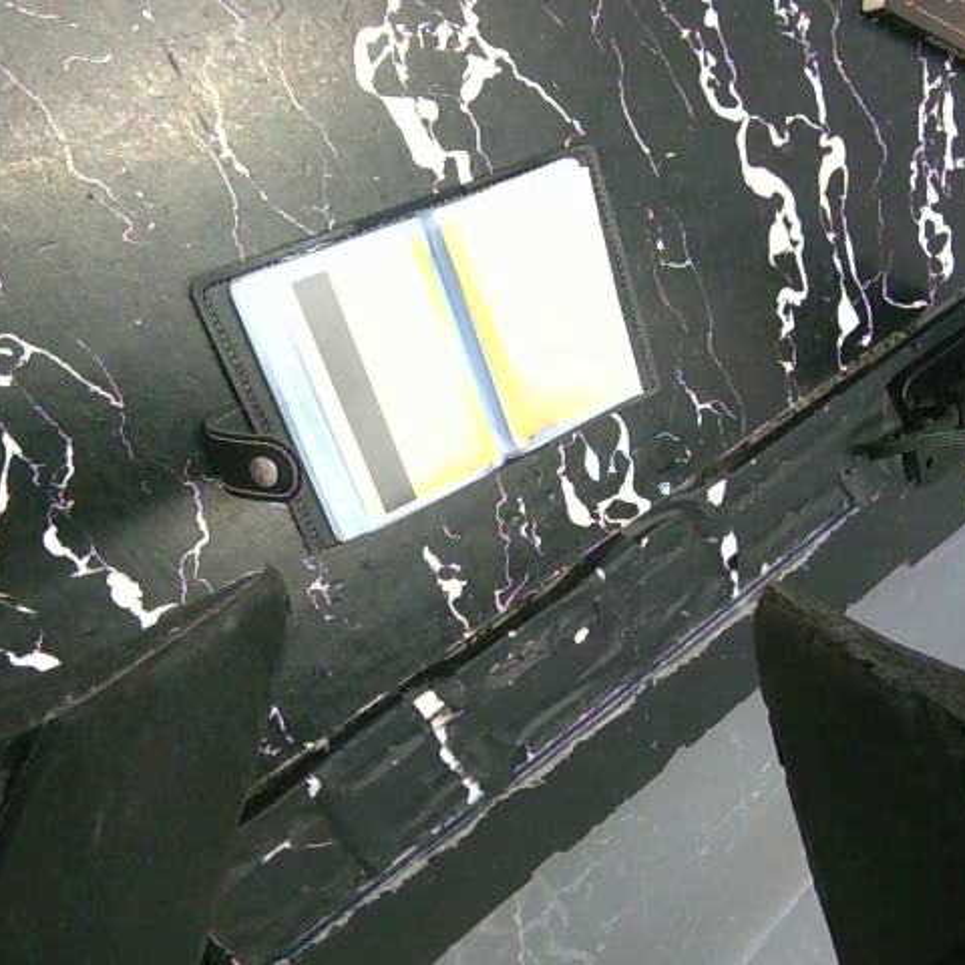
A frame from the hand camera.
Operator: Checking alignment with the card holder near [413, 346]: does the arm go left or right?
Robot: Left.
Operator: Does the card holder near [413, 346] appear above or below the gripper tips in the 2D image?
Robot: Above.
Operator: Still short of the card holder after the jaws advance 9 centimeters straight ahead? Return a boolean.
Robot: True
